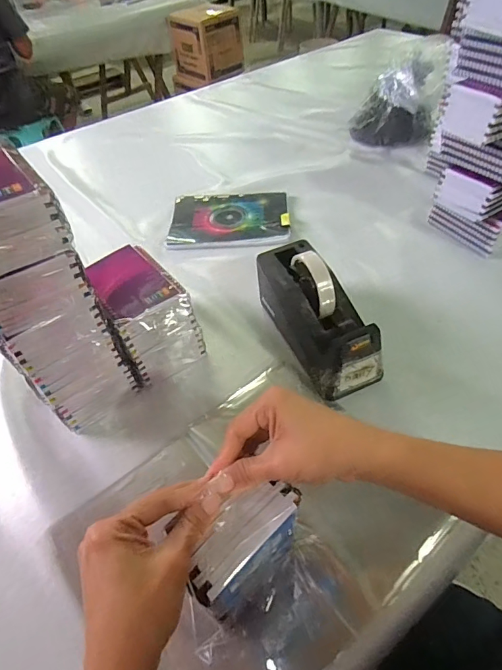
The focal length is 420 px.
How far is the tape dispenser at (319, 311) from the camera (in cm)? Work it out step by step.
Edge pixels: (276, 247), (365, 387)
Actual size ≈ 21.1 cm
Size in pixels = √((365 - 276)² + (387 - 247)²) = 166 px
Depth = focal length · actual size / size in pixels = 420 · 21.1 / 166 = 53.4 cm
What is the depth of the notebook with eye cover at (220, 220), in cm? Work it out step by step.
Edge pixels: (170, 223), (290, 218)
Actual size ≈ 22.4 cm
Size in pixels = √((290 - 170)² + (223 - 218)²) = 120 px
Depth = focal length · actual size / size in pixels = 420 · 22.4 / 120 = 78.4 cm
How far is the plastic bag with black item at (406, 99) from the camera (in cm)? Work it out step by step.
Edge pixels: (416, 39), (389, 147)
Actual size ≈ 23.4 cm
Size in pixels = √((416 - 389)² + (147 - 39)²) = 111 px
Depth = focal length · actual size / size in pixels = 420 · 23.4 / 111 = 88.5 cm
